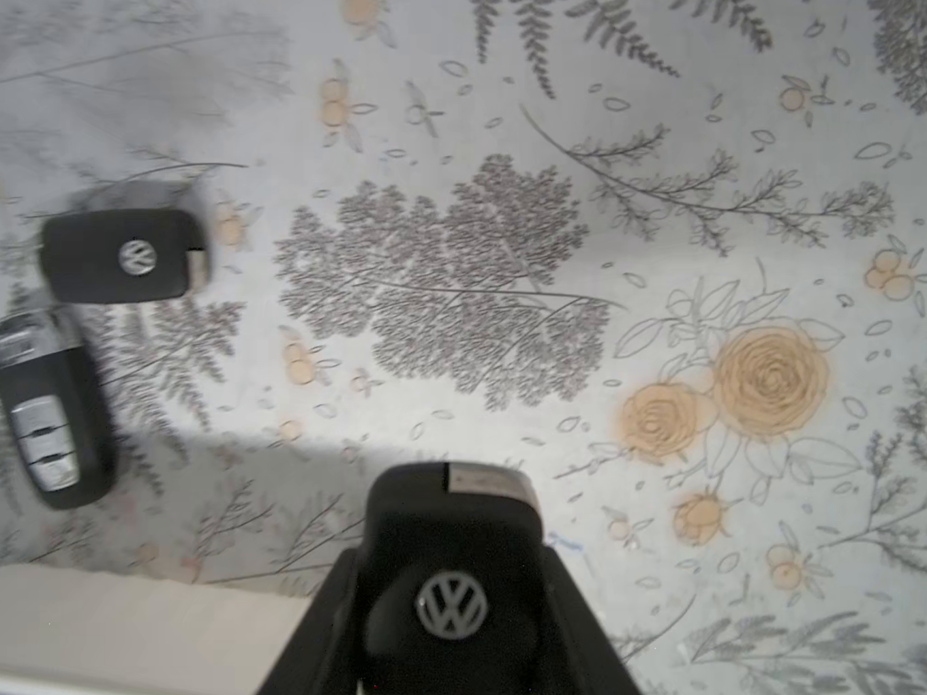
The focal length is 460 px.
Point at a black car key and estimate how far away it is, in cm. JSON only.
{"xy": [46, 377], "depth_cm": 18.5}
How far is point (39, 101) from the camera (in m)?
0.189
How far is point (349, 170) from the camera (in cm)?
17.8
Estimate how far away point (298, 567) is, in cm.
19.8
